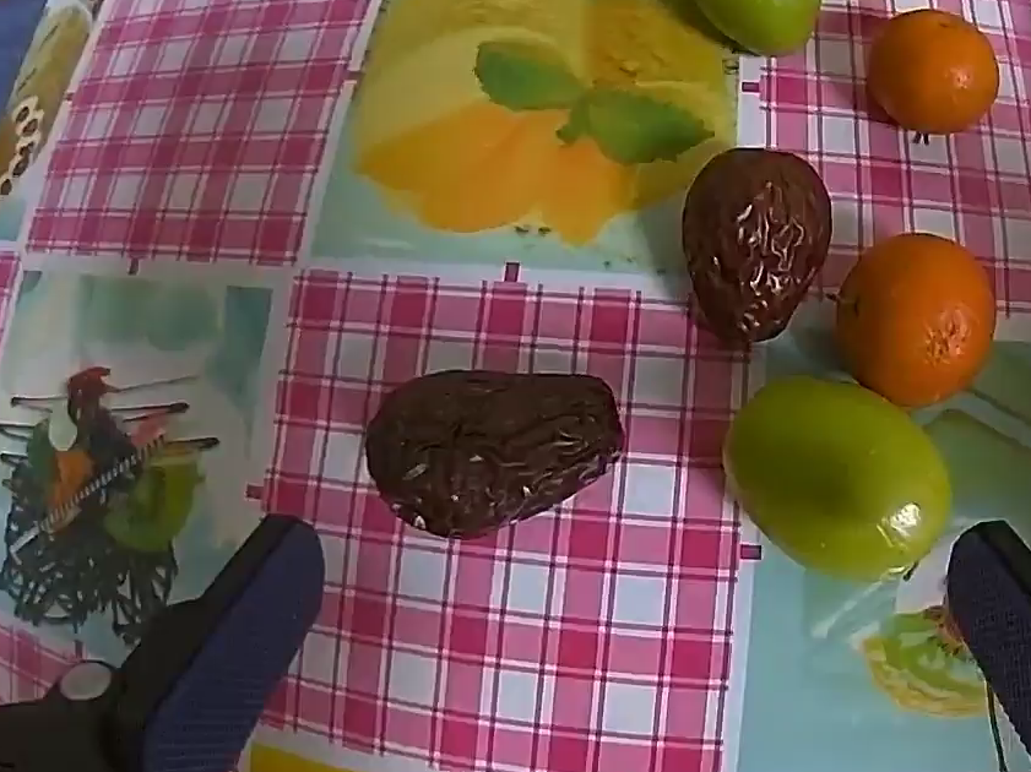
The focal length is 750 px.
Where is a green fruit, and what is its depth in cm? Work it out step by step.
Location: (835, 477)
Endpoints: (781, 550), (893, 406)
Apparent span = √((893 - 781)² + (550 - 406)²) = 182 px
Actual span ≈ 3.7 cm
Depth = focal length · actual span / apparent span = 750 · 3.7 / 182 = 15.2 cm
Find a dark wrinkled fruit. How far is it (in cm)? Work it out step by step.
Location: (492, 450)
Endpoints: (365, 459), (622, 448)
Apparent span = √((622 - 365)² + (459 - 448)²) = 257 px
Actual span ≈ 5.6 cm
Depth = focal length · actual span / apparent span = 750 · 5.6 / 257 = 16.3 cm
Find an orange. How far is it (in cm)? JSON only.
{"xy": [915, 317], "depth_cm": 15.0}
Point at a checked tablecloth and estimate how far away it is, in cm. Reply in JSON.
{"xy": [495, 664], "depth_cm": 16.0}
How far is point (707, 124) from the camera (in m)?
0.201
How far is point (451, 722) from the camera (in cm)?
15.6
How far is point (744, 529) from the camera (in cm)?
16.9
